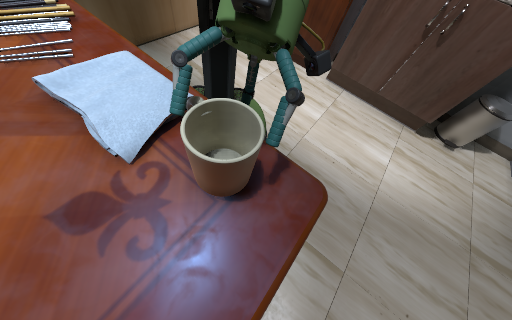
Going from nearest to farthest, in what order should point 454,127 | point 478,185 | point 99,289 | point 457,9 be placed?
point 99,289 → point 457,9 → point 478,185 → point 454,127

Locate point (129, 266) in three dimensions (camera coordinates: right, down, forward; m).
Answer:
(-0.128, 0.108, 0.186)

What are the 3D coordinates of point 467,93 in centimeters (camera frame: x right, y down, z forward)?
(138.1, -43.4, 119.8)

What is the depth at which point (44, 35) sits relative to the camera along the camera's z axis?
33.7cm

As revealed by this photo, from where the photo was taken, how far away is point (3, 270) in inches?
6.66

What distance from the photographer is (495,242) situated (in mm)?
1155

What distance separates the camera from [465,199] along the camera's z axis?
1294 millimetres

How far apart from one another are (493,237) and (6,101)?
2.16 meters

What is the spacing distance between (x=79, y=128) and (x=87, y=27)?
0.27m

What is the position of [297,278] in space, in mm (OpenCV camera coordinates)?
(198, 564, 873)

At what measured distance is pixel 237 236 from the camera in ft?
0.71

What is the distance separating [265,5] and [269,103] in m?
1.38

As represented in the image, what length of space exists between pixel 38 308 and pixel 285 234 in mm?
239

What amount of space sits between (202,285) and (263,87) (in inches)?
61.38

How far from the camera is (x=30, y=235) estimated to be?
18.5 centimetres

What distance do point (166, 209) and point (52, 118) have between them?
0.21m

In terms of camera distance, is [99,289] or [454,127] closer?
[99,289]

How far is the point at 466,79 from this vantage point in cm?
116.2

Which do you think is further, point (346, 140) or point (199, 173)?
point (346, 140)

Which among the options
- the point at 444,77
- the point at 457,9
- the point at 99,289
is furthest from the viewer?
the point at 444,77

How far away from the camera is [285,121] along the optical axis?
0.17 meters

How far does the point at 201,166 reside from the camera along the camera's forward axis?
0.559 ft

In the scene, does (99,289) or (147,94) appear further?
(147,94)
